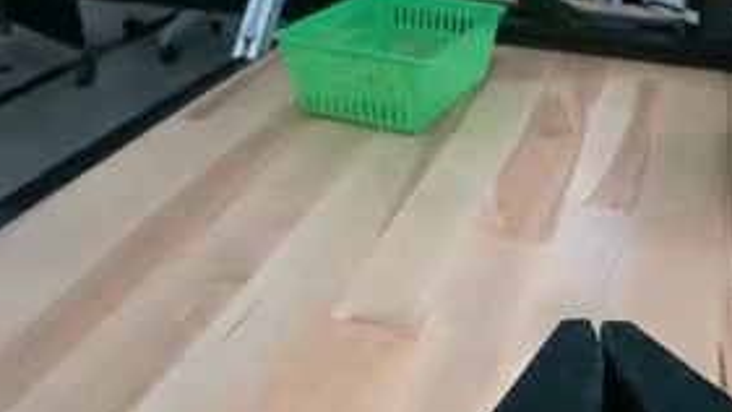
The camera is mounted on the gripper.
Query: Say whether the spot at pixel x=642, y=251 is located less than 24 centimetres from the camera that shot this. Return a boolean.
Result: False
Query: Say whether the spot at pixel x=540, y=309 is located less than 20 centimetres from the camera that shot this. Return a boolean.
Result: False
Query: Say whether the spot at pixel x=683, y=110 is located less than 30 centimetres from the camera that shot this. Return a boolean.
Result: False
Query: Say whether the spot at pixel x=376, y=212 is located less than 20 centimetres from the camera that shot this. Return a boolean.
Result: False
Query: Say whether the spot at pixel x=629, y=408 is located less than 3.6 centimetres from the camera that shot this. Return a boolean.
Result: False
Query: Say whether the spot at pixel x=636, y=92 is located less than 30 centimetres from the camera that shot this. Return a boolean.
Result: False
